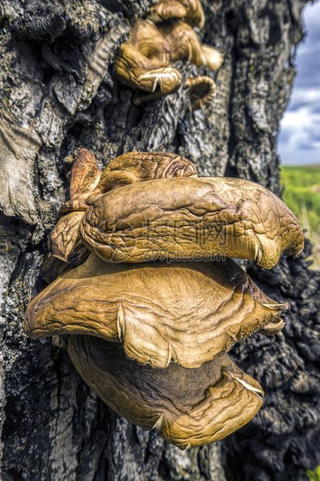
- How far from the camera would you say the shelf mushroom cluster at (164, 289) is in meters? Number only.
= 0.164
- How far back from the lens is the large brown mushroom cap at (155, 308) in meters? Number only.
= 0.155
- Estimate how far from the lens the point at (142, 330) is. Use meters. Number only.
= 0.147
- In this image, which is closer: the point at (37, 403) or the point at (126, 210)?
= point at (126, 210)
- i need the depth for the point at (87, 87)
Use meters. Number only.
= 0.245
